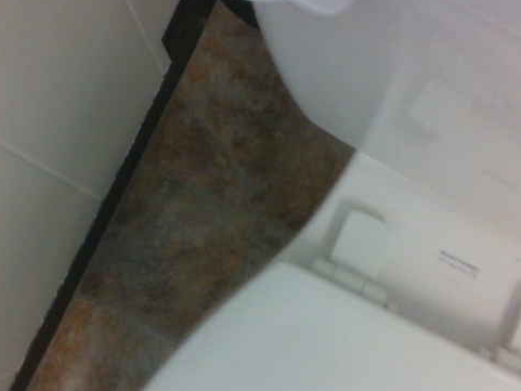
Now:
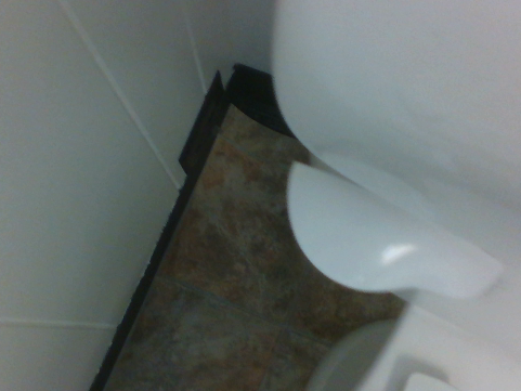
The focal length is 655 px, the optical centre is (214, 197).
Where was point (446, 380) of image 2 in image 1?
[382, 219]
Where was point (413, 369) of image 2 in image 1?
[352, 208]
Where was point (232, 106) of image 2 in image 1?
[219, 1]
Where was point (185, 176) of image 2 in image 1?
[170, 61]
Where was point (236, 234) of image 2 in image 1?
[220, 129]
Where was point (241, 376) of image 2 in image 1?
[217, 260]
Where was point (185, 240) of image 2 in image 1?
[170, 133]
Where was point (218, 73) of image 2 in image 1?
out of view
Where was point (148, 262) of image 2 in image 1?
[132, 145]
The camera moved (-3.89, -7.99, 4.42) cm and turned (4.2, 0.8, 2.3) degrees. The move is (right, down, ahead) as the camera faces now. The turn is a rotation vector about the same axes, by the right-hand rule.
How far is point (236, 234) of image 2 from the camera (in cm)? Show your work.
Match in image 1: (220, 129)
Lens distortion: small
Without the rotation = (220, 129) rotated by (-4.2, -0.8, -2.3) degrees = (209, 177)
Shift in y = 177 − 234 = -57 px
Pixels from centre = 177 − 197 = -20 px
Depth = (focal length × move down − pixels from centre × move ahead) ÷ shift = (655 × (-7.99) − (-20) × 4.42) ÷ (-57) = (-5233.45 − (-88.4)) ÷ (-57) = -5145.05 ÷ (-57) = 90.3 cm
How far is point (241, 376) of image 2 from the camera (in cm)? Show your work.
Match in image 1: (217, 260)
Lens distortion: small
Without the rotation = (217, 260) rotated by (-4.2, -0.8, -2.3) degrees = (211, 309)
Shift in y = 309 − 376 = -67 px
Pixels from centre = 309 − 197 = 112 px
Depth = (focal length × move down − pixels from centre × move ahead) ÷ shift = (655 × (-7.99) − 112 × 4.42) ÷ (-67) = (-5233.45 − 495.04) ÷ (-67) = -5728.49 ÷ (-67) = 85.5 cm
